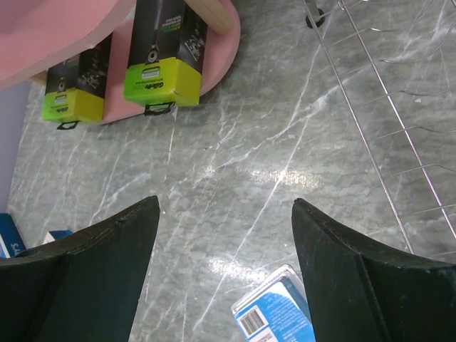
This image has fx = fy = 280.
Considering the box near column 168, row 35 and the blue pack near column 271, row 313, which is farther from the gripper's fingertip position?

the box

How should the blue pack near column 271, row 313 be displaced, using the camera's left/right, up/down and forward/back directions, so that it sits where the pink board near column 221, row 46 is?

left by 62mm, up by 340mm and forward by 74mm

